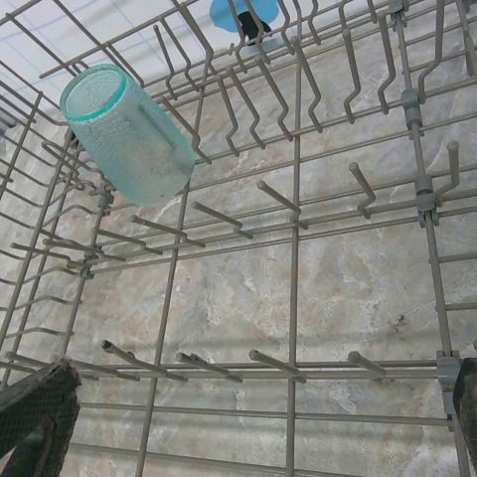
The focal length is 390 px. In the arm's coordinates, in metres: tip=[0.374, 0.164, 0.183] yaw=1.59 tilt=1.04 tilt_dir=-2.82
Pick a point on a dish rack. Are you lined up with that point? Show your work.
Dish rack: pixel (427, 190)
Going straight down, the gripper lands at: (399, 426)
Error right in the image ~ 0.048 m
Error up in the image ~ 0.141 m
Image right, in the arm's axes = (cos(yaw), sin(yaw)) = (cos(1.59), sin(1.59)) = (-0.019, 1.000)
Image up, in the arm's axes = (-sin(yaw), cos(yaw)) = (-1.000, -0.019)
Move = error right * image right + error up * image up = 0.048 * (-0.019, 1.000) + 0.141 * (-1.000, -0.019) = (-0.142, 0.045) m
New position = tip + move = (0.374, 0.164) + (-0.142, 0.045) = (0.232, 0.209) m
Length of the move = sqrt((-0.142)**2 + 0.045**2) = 0.149 m
Lined up (within 0.02 m)? 0.149 >= 0.02, so no
